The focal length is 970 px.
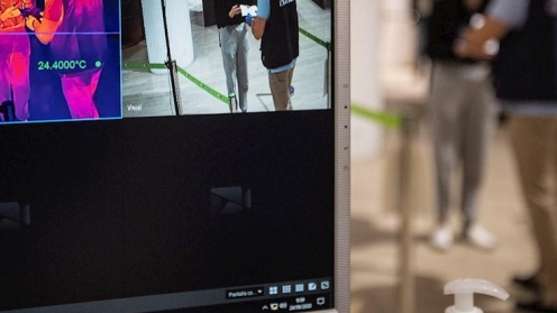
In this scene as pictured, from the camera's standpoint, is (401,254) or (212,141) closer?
(212,141)

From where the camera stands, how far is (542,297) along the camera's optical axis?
4.73 metres

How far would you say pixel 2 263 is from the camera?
134 cm

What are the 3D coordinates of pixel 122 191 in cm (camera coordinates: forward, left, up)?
(137, 22, -5)

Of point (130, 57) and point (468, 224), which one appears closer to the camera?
point (130, 57)

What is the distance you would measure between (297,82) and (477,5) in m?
4.54

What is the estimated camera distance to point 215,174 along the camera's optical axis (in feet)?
4.61

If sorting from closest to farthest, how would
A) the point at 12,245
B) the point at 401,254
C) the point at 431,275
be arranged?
the point at 12,245, the point at 401,254, the point at 431,275

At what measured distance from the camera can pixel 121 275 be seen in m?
1.39

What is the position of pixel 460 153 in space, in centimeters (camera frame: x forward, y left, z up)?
(593, -111, 2)

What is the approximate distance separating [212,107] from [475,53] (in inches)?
141

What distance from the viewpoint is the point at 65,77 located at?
1.33 m

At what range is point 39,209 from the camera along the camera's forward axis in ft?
4.40

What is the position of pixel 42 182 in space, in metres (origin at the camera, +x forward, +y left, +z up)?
(1.33, 0.33, -0.04)

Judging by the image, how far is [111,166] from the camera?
1361mm

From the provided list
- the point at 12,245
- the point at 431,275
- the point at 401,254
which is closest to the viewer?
the point at 12,245

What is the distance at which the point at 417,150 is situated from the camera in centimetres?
448

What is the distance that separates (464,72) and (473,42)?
1.16m

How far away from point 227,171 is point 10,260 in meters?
0.33

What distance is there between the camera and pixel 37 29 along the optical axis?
1.31m

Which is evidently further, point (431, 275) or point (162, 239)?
point (431, 275)

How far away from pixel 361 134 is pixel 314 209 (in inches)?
305

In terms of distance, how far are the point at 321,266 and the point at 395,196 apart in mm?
3006
